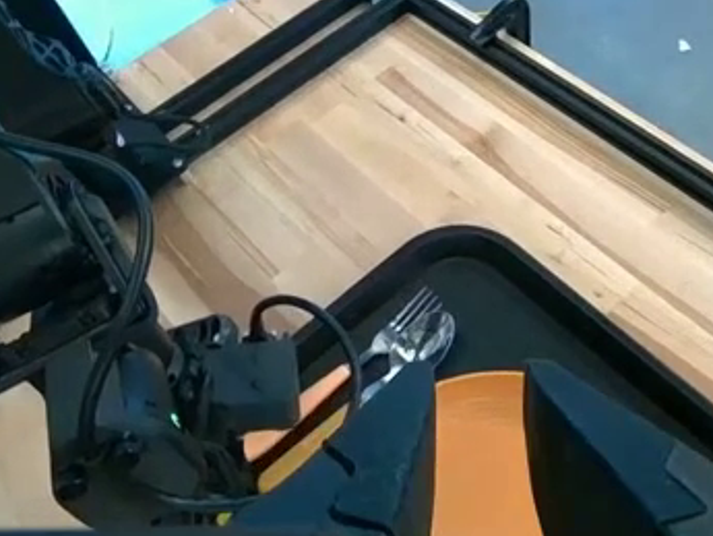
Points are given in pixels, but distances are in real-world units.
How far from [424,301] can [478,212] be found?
0.337 ft

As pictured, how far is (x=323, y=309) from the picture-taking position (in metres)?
0.554

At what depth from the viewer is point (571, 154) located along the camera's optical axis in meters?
0.614

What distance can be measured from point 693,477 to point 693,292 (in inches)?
20.25

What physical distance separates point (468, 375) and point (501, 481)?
7.8 centimetres

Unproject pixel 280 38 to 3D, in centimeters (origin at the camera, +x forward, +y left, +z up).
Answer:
(75.2, 8.3, 25.3)

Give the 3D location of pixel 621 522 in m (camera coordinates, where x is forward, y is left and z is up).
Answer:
(0.065, -0.027, -0.026)

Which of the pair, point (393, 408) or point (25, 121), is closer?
point (393, 408)

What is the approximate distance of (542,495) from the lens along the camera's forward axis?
91 mm

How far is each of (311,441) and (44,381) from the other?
235 millimetres

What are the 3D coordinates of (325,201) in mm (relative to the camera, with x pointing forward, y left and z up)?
(641, 28, 62)

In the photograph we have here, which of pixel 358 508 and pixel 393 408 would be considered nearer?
pixel 358 508

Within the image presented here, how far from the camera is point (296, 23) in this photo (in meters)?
0.758

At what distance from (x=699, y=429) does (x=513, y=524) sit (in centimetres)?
15.0

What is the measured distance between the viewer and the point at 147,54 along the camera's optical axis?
794 millimetres

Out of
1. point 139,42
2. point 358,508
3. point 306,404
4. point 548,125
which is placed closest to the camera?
point 358,508

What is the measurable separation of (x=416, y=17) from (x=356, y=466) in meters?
0.752

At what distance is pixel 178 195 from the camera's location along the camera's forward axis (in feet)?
2.235

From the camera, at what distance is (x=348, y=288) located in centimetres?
58.6

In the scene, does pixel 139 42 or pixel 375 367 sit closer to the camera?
pixel 375 367

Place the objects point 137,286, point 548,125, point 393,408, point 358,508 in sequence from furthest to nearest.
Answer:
1. point 548,125
2. point 137,286
3. point 393,408
4. point 358,508

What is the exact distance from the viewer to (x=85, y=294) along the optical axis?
33.1 centimetres

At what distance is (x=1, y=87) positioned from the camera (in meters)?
0.517
